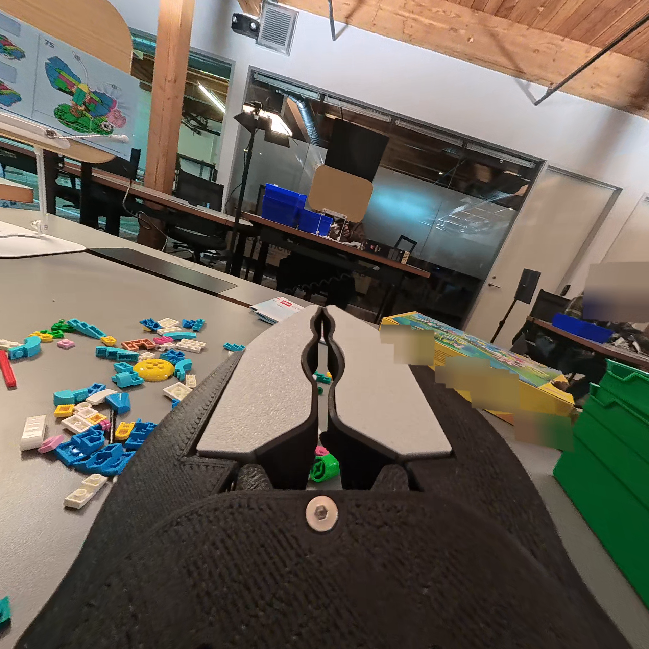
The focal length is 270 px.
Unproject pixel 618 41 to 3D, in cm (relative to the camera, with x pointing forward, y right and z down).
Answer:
(209.8, 226.7, -218.1)

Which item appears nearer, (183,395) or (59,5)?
(183,395)

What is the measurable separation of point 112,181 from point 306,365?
2.248 meters

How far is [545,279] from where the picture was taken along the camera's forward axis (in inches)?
143.46

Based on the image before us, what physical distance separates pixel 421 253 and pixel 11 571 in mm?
4063

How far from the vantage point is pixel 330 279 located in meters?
1.732

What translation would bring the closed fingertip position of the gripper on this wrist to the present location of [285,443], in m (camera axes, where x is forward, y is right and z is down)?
(-0.078, -0.009, 0.037)

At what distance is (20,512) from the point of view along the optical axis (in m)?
0.125

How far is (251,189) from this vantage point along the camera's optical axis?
3.750 m

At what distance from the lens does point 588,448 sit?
0.249 m

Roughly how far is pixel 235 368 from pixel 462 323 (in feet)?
14.156

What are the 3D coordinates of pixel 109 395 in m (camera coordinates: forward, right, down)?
(0.195, -0.154, 0.051)

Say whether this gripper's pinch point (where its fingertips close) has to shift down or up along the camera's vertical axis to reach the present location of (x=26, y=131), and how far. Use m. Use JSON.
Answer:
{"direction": "up", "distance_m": 0.255}

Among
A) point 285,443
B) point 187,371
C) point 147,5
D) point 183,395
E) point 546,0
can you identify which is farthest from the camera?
point 147,5

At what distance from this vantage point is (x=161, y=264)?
1.824 feet

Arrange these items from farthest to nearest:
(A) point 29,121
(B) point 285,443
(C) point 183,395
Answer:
(A) point 29,121
(C) point 183,395
(B) point 285,443

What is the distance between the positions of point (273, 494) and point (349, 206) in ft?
5.628

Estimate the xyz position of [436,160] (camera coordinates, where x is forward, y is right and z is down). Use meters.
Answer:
(3.427, 1.406, -2.061)

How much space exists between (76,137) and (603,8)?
171.96 inches

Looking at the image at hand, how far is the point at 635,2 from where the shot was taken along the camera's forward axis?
232.7cm

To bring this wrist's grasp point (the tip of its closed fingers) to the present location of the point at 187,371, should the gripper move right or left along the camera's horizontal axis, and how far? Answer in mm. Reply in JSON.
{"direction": "left", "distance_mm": 129}

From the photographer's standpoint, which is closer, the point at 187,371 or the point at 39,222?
the point at 187,371

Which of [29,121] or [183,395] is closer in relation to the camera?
[183,395]

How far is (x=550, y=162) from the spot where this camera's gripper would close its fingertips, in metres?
4.490

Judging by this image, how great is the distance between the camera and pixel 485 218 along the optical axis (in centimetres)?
353.3

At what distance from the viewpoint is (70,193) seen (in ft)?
6.960

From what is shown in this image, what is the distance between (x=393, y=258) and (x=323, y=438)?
5.227ft
